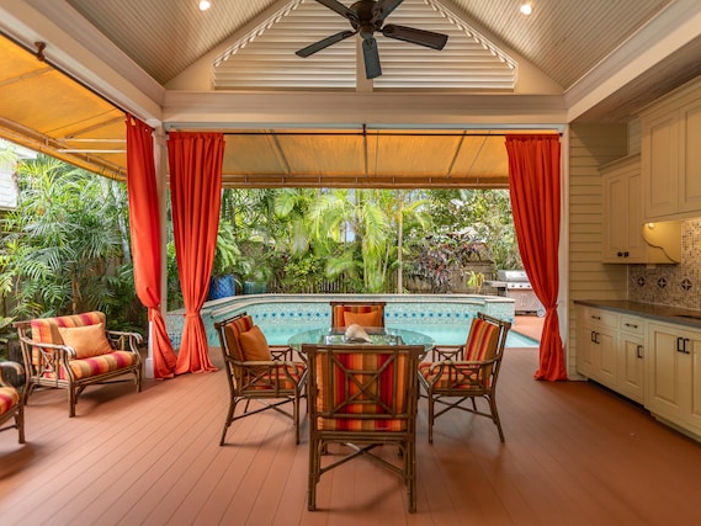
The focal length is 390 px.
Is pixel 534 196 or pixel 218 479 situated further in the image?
pixel 534 196

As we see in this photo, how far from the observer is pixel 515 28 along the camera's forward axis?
4.21 metres

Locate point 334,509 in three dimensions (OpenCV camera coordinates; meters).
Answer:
(-0.08, 1.34, 2.13)

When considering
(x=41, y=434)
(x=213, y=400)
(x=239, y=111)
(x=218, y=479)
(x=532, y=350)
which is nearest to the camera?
(x=218, y=479)

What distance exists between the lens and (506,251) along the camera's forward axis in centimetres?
1102

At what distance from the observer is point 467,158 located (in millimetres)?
5884

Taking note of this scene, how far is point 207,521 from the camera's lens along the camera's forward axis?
2.04 metres

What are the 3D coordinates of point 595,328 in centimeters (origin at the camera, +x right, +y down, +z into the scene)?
(261, 69, 408)

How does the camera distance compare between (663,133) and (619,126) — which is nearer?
(663,133)

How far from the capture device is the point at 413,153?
228 inches

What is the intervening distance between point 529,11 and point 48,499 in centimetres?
546

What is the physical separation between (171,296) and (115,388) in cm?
328

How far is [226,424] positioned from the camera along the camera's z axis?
9.58 feet

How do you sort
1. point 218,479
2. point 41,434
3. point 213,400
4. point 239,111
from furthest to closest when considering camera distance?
point 239,111 > point 213,400 > point 41,434 > point 218,479

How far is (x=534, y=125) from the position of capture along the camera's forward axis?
4476mm

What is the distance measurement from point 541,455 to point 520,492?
56 centimetres

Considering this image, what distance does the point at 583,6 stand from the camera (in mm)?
3515

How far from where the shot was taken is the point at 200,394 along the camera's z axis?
4.02m

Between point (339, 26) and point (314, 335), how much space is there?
3542 mm

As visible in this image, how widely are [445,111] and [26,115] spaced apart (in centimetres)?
438

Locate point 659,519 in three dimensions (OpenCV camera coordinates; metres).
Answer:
(1.64, 1.36, 2.02)

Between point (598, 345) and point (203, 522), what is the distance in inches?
155

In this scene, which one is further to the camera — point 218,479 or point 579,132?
point 579,132
